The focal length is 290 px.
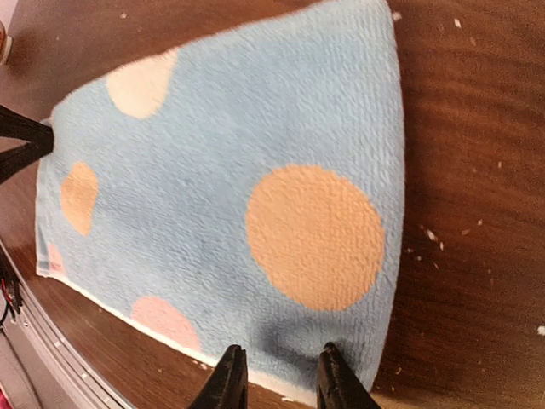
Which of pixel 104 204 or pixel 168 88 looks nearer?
pixel 168 88

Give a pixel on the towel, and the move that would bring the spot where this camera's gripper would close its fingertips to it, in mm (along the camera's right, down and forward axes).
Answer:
(238,170), offset (-16, -66, 14)

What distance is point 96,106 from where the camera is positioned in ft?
0.458

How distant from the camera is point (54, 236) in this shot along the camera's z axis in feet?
0.573

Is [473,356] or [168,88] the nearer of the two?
[473,356]

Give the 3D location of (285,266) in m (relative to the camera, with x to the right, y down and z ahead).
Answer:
(0.003, 0.022, 0.101)

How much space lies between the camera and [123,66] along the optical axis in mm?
137

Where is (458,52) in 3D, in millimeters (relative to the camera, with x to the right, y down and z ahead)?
(59, -49, 72)

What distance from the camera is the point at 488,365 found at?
0.242 ft

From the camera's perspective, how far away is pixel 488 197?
7.3cm

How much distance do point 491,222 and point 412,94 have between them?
0.048 m

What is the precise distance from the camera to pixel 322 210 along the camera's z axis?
0.305 ft

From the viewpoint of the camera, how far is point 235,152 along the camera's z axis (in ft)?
0.348

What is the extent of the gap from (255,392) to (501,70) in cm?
16.5

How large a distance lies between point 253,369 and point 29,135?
20.5cm

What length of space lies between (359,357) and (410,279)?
0.110 feet

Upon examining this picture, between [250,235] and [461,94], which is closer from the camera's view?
[461,94]

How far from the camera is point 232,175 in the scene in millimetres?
107
